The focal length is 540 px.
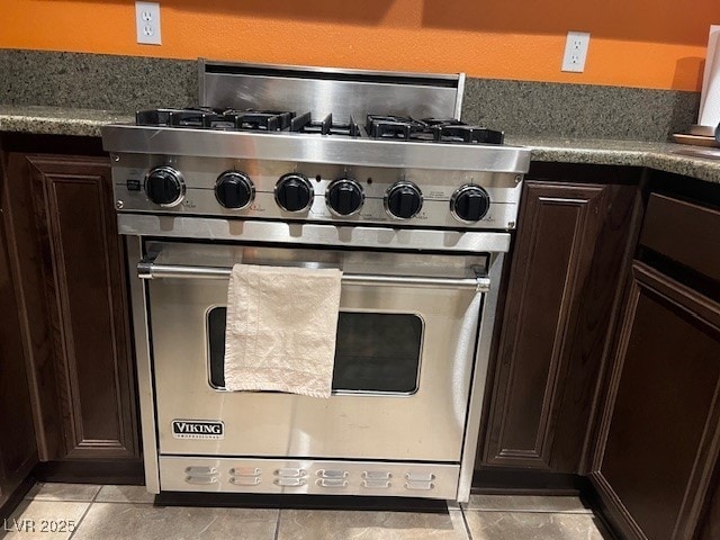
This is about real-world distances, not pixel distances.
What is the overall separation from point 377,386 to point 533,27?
1.07 metres

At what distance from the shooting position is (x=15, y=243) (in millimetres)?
1119

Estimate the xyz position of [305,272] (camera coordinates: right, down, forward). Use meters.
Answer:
(-0.11, 0.01, 1.06)

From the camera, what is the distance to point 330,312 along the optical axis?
3.53 feet

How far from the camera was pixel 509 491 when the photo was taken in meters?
1.41

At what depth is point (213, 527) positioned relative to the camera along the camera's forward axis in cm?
126

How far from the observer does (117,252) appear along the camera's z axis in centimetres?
114

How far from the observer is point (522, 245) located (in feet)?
3.80

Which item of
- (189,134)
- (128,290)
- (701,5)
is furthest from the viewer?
(701,5)

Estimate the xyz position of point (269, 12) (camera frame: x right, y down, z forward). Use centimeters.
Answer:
(-25, -70, 146)

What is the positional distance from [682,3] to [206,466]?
5.72 ft

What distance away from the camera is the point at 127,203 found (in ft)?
3.40

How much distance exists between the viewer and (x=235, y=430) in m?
1.21

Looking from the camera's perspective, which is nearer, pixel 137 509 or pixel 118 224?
pixel 118 224

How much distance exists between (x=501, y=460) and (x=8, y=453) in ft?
3.70

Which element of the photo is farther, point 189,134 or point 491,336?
point 491,336

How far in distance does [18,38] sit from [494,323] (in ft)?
4.73

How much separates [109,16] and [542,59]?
1.19m

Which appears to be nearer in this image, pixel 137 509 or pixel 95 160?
pixel 95 160

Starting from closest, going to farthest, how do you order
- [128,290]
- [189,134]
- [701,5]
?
[189,134] → [128,290] → [701,5]

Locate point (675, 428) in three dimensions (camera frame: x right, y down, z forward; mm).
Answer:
(593, 297, 1007)

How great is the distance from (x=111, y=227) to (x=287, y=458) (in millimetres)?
643

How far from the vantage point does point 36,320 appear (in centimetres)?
117
